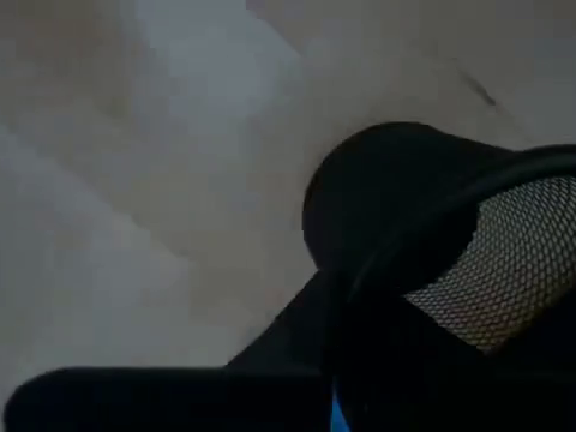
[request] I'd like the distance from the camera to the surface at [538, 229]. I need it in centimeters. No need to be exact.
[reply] The camera is 15 cm from the surface at [538, 229].
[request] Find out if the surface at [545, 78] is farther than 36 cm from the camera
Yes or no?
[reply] No.
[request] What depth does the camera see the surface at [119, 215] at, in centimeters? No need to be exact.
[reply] 22 cm, roughly.
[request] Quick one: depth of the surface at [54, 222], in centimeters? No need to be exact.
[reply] 23 cm, roughly.
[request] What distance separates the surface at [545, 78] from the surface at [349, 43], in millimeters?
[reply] About 92 mm apart.
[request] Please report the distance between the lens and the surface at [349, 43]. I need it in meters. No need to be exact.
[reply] Estimated at 0.18 m.
